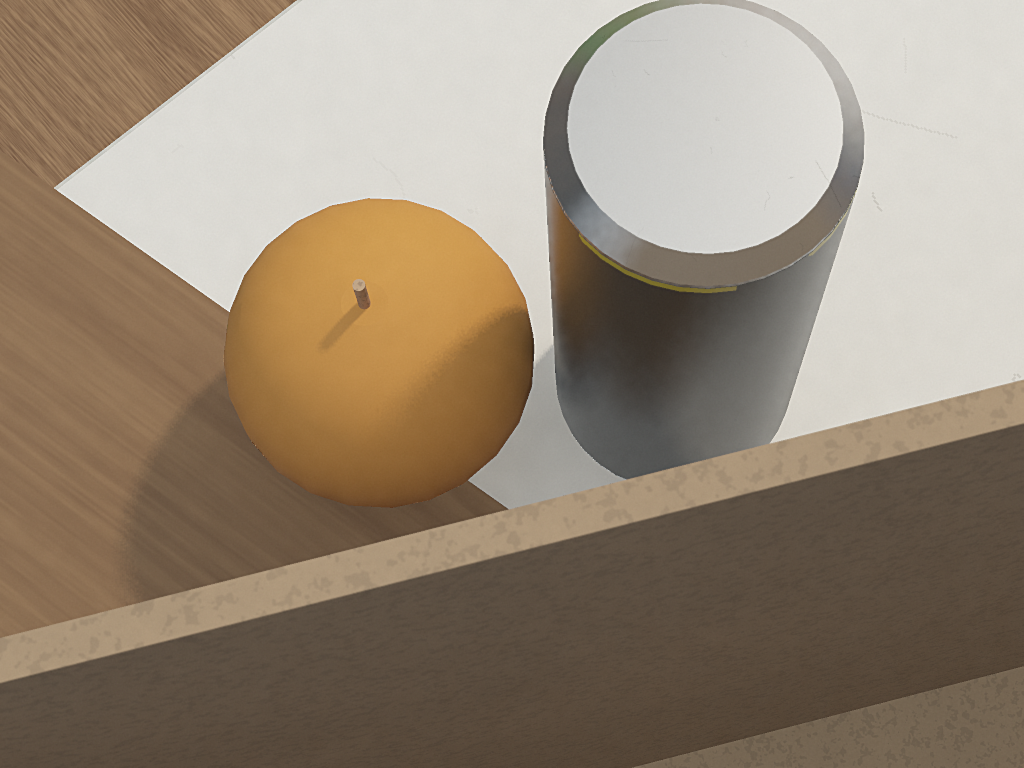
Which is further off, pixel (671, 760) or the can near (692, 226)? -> pixel (671, 760)
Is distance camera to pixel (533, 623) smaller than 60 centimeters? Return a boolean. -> true
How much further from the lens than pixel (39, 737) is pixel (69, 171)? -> approximately 89.8 centimeters
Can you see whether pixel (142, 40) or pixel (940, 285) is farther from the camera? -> pixel (142, 40)
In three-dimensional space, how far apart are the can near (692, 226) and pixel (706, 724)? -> approximately 11.3 centimeters
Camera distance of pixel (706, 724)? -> approximately 38.0 centimeters
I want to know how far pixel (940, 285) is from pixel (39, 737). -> approximately 27.3 centimeters
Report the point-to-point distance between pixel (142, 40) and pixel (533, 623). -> approximately 97.0 centimeters
